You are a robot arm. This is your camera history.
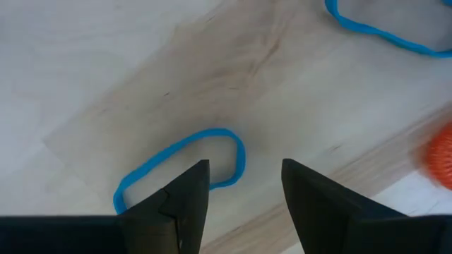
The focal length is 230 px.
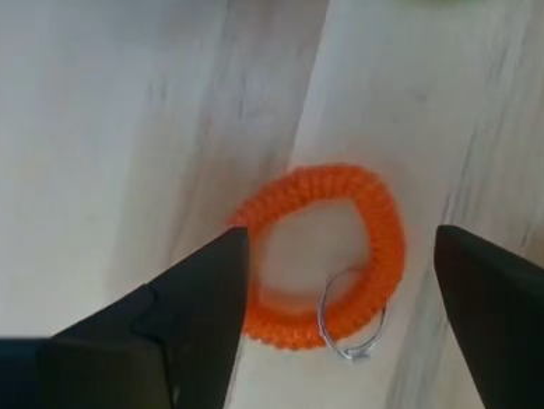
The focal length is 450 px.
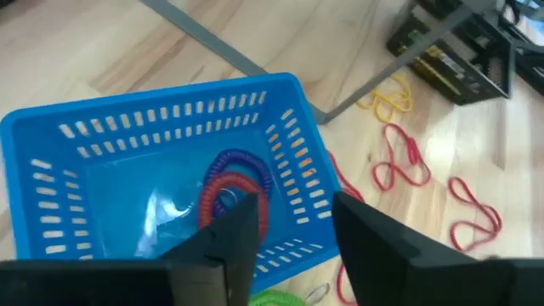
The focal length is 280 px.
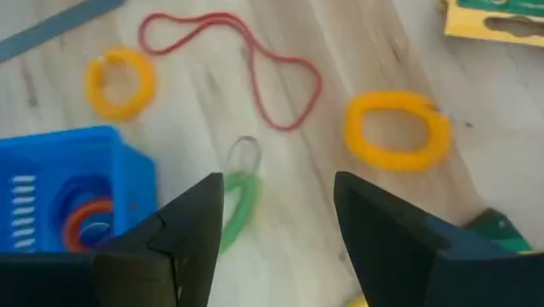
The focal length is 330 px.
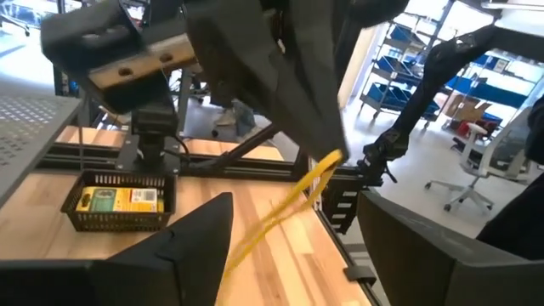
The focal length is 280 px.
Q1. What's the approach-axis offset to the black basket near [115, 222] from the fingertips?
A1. ~10.6 inches

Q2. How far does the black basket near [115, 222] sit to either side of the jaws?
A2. 10.2 inches left

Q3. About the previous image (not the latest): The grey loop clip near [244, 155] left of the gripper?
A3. yes

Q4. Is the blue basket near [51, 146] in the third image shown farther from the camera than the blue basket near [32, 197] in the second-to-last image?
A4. no

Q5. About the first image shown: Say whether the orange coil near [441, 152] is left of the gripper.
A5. no

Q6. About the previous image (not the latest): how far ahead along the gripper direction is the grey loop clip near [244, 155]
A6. ~3.4 inches

